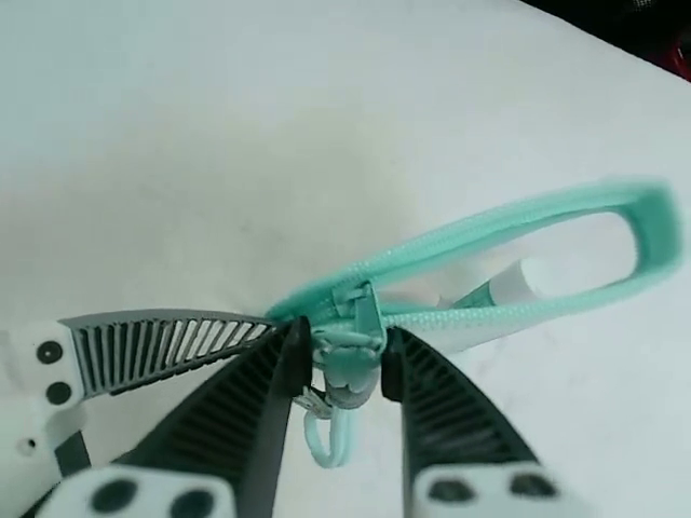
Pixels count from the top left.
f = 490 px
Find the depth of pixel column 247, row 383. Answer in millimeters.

~108 millimeters.

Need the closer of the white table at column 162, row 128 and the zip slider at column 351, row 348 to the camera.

The zip slider.

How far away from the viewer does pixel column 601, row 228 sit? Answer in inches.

~14.1 inches.

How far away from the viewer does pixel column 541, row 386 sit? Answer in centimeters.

~33.4 centimeters.

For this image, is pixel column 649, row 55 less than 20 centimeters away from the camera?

No.

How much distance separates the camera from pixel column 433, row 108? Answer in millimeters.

~376 millimeters.

